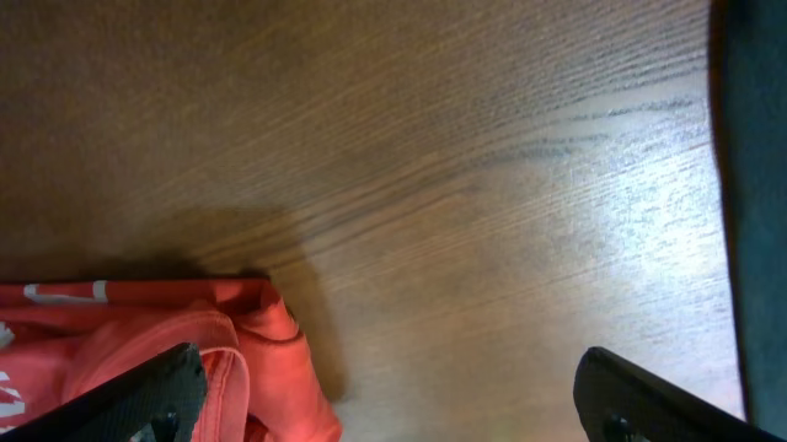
Relative to the gripper, how far over to the left or right is the ribbed red cloth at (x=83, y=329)? Use millimetres.
left by 176
how much further does the gripper need to advance to be level with the ribbed red cloth
Use millimetres. Leave out the unit.
106
